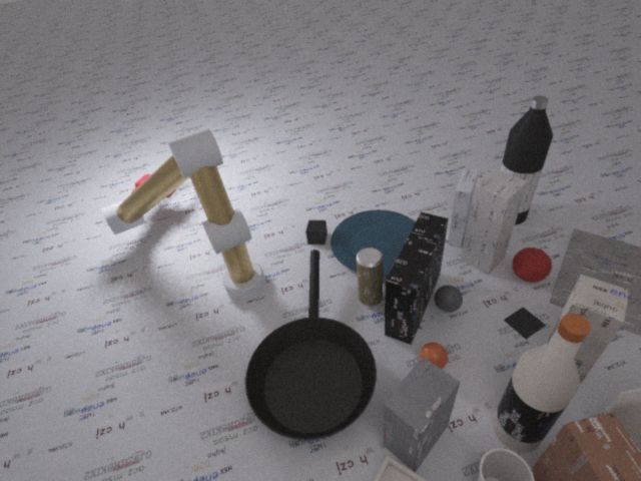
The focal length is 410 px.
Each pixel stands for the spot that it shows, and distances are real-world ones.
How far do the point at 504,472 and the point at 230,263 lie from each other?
2.031 ft

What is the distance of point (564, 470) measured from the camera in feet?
1.672

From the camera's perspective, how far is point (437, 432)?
0.638 m

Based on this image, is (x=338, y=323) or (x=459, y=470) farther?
(x=338, y=323)

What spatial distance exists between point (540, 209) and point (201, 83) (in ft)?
5.067

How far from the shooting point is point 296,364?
0.806 metres

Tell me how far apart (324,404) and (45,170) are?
134.0 cm

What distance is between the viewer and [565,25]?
196.7 centimetres

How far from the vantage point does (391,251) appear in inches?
39.43

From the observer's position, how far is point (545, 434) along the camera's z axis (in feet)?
2.012

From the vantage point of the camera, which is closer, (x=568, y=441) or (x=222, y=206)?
(x=568, y=441)

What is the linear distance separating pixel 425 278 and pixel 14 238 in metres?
1.175

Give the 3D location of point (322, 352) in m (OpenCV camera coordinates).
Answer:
(0.003, 0.223, 0.820)

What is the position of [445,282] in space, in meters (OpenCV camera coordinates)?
(0.280, 0.093, 0.921)

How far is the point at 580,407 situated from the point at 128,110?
6.106 feet

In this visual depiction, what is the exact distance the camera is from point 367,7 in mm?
2512

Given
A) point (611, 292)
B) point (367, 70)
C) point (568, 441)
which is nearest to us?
point (568, 441)

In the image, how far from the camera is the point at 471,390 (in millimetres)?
738

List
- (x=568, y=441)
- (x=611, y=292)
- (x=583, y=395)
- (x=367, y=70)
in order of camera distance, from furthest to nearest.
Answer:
(x=367, y=70) > (x=583, y=395) > (x=611, y=292) > (x=568, y=441)

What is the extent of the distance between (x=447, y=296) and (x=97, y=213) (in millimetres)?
1039

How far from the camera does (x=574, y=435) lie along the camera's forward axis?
476 millimetres

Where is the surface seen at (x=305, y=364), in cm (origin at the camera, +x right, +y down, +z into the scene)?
(-2.9, 24.3, 80.4)
